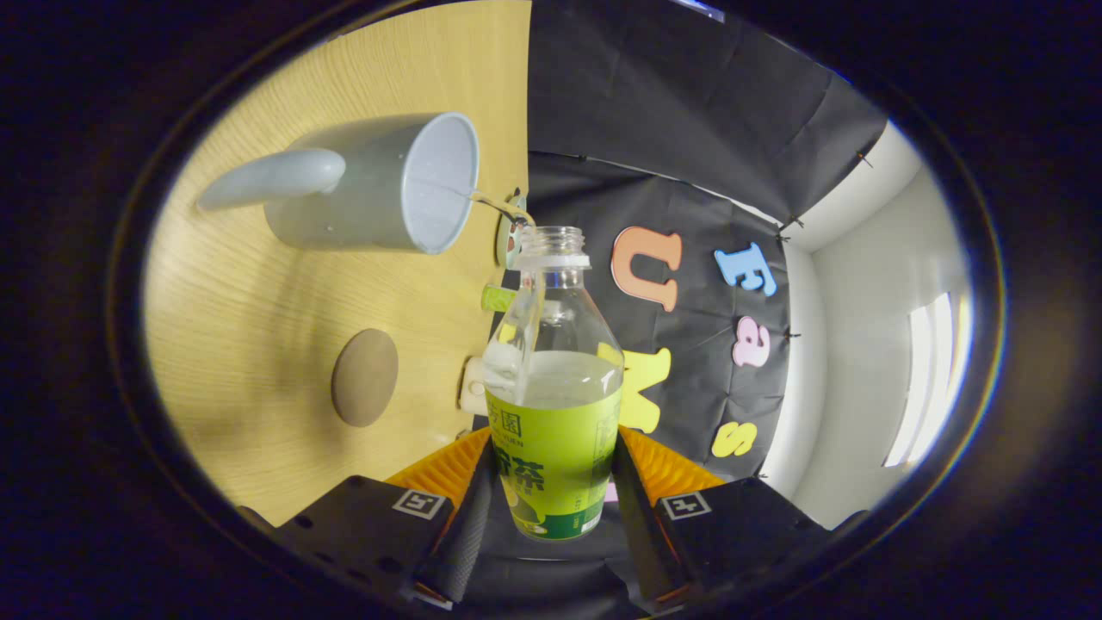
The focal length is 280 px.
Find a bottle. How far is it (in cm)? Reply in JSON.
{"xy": [553, 360], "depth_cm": 10.0}
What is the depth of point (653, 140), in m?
0.796
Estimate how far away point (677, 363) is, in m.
0.890
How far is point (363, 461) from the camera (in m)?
0.194
